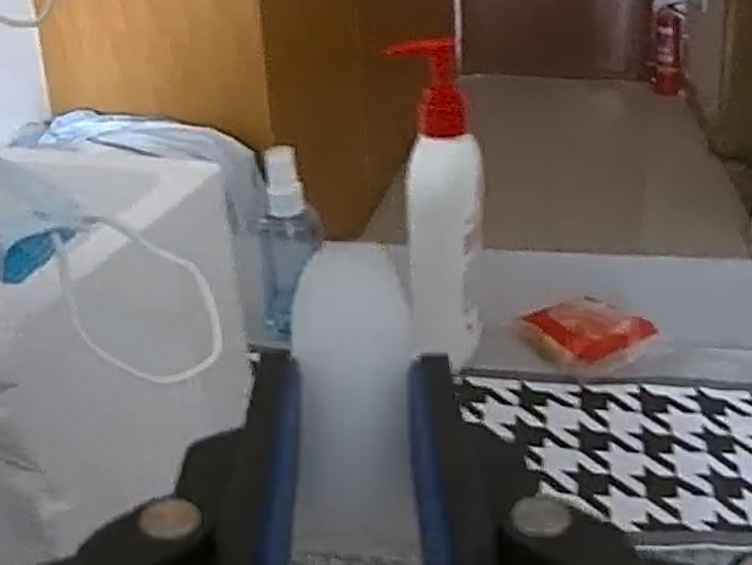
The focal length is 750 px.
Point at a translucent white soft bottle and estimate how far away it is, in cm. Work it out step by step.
Pixel: (448, 171)
Opposite edges: (406, 206), (482, 199)
Span in pixels = √((482 − 406)² + (206 − 199)²) = 76 px
Physical span ≈ 4.4 cm
Distance = focal length × physical span ÷ span in pixels = 750 × 4.4 ÷ 76 = 43.4 cm
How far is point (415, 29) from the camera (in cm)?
296.3
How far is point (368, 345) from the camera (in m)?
0.13
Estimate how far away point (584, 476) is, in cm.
35.7
